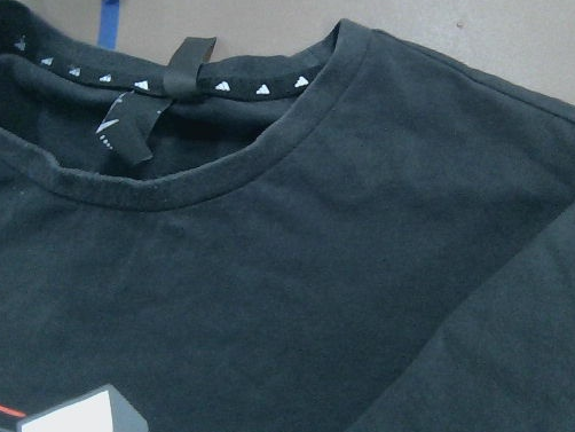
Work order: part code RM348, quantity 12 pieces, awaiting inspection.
what is distance of the point at (399, 163) to the camera
24.8 centimetres
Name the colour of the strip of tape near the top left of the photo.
The strip of tape is blue.
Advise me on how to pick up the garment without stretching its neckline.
Grip it by both shoulders.
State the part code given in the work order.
The part code is RM348.
So how far is the point at (497, 95) from the collar located at (147, 182)?
16.9 centimetres
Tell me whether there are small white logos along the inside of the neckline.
Yes, there are small white logos along the inside of the neckline.
Find the distance between the collar located at (147, 182) and the camera.
23.8 centimetres
